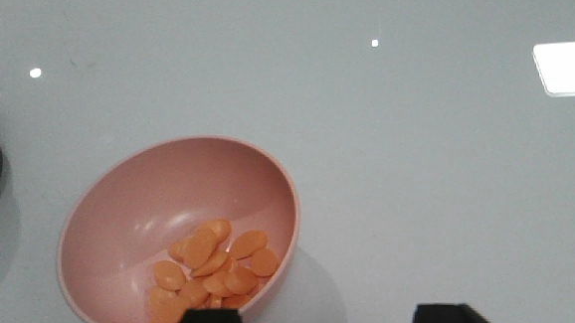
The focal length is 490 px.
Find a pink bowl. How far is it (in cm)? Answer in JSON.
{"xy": [186, 181], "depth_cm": 32.6}
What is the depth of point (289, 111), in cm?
40.3
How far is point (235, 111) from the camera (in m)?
0.41
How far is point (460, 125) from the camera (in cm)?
37.7
